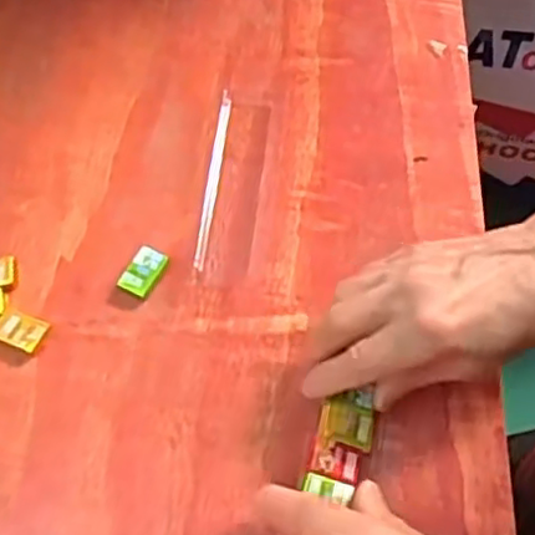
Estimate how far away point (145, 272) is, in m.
0.404
